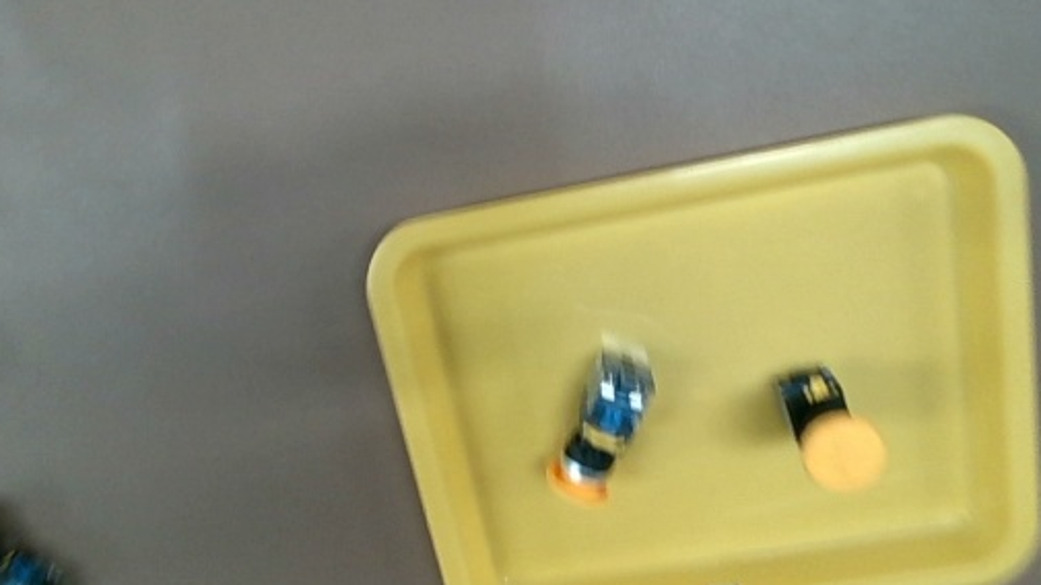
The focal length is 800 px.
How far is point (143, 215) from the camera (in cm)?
45.1
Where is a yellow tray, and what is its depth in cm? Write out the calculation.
Location: (862, 252)
Edge pixels: (408, 445), (1030, 341)
Size in pixels = √((1030 - 408)² + (445 - 341)²) = 631 px
True size ≈ 33.1 cm
Depth = focal length × true size / size in pixels = 800 × 33.1 / 631 = 42.0 cm
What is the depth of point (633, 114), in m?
0.412
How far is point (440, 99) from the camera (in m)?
0.419
